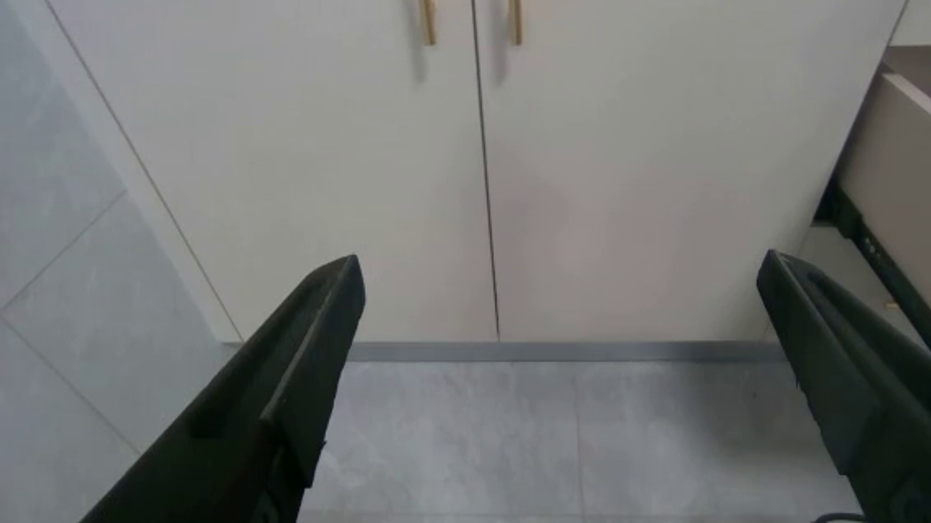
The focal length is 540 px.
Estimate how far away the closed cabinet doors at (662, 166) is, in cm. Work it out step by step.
Real span: about 40.2 cm
Endpoints: (487, 166), (833, 166)
Span in pixels = 833 - 487 = 346 px
Depth = focal length * real span / span in pixels = 540 * 40.2 / 346 = 62.7 cm
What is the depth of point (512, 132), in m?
0.589
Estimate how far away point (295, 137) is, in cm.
59.2
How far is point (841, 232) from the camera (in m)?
0.645
